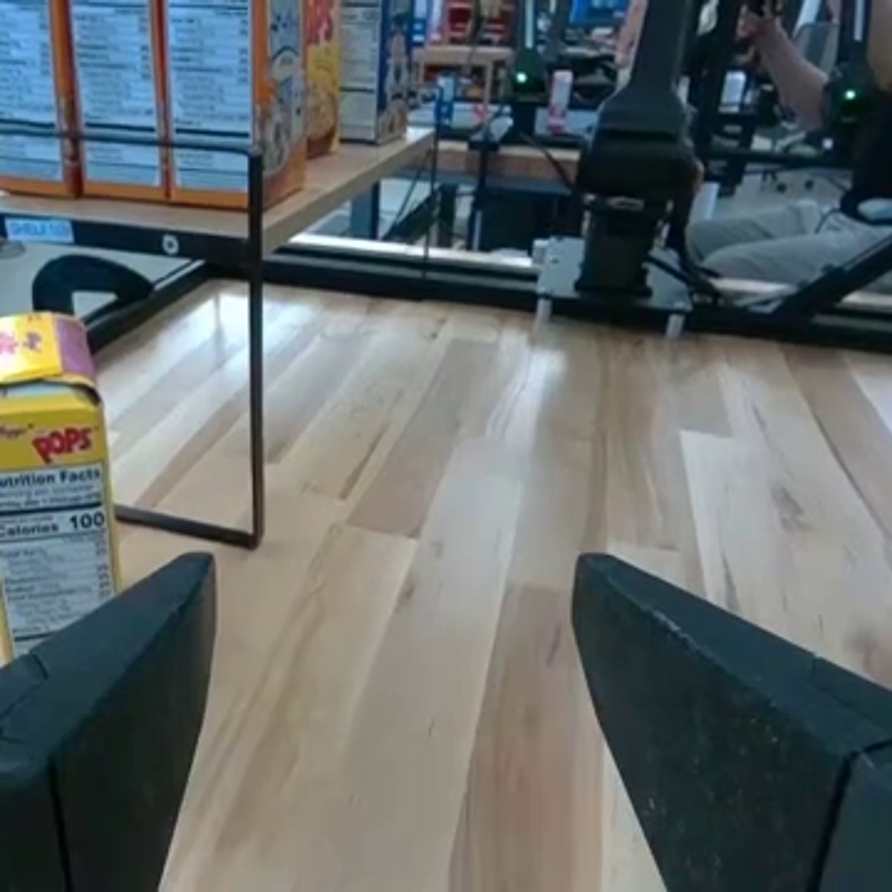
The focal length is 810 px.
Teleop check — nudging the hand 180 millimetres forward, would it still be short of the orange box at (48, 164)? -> yes
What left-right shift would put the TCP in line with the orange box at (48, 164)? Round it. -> 14 centimetres left
